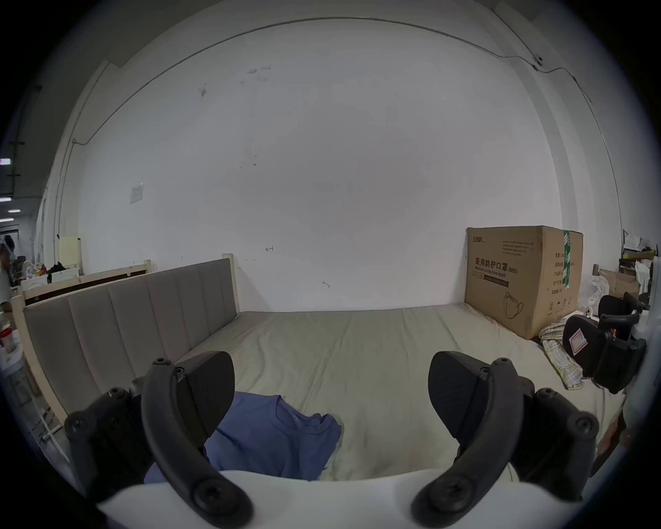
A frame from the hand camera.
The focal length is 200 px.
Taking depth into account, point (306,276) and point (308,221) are 32 centimetres apart.
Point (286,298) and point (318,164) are 82 centimetres apart.
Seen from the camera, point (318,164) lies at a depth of 105 centimetres.
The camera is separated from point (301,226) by 111 centimetres.
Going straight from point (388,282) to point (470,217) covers 70 centimetres.
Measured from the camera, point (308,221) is 110 centimetres away.
